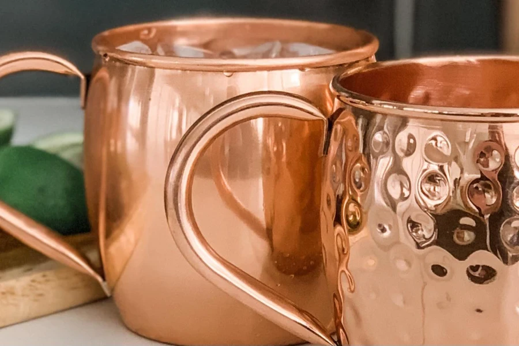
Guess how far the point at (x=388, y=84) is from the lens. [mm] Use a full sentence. Looking through the camera, the point at (x=388, y=84) is about 314 mm away.
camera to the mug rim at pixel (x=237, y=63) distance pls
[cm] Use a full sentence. Relative to the camera, the mug rim at pixel (x=237, y=63) sits at a depth of 29.5 cm.
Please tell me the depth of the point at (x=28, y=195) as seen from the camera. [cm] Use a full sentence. The point at (x=28, y=195) appears at a camera distance of 36.2 cm.
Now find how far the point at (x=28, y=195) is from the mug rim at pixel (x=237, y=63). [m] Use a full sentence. The vector from the mug rim at pixel (x=237, y=63) to the point at (x=28, y=195) has a length of 0.109 m.
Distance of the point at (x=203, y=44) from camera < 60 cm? Yes
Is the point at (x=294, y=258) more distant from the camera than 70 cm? No
